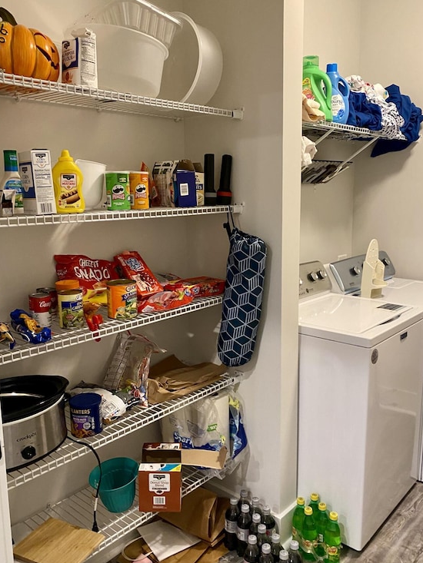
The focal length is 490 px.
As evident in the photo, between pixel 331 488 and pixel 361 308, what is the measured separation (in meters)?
0.83

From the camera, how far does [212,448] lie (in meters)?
2.01

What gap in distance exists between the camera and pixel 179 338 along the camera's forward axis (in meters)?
2.37

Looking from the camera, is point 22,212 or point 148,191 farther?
point 148,191

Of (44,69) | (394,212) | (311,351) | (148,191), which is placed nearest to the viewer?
(44,69)

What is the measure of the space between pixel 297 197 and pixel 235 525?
55.4 inches

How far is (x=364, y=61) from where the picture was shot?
3.15 m

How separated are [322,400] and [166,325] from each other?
0.77 meters

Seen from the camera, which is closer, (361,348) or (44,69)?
(44,69)

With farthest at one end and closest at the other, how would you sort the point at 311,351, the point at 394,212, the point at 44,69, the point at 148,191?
the point at 394,212
the point at 311,351
the point at 148,191
the point at 44,69

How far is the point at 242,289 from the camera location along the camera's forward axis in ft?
6.49

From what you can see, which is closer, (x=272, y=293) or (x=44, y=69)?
(x=44, y=69)

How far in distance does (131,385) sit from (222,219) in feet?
2.65

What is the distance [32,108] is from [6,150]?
220 millimetres

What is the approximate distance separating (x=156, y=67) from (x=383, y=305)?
1.53 meters

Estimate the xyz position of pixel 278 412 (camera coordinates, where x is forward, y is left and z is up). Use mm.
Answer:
(2082, -280, -551)

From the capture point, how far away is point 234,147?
205 cm

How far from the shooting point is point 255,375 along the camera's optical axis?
213 centimetres

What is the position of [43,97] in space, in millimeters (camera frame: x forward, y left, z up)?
(1620, 551, 603)

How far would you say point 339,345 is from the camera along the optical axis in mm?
2022

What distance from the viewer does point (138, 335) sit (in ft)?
6.82

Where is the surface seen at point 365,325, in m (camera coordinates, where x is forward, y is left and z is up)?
(2.09, -0.65, -0.19)

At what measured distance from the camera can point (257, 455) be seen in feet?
7.16
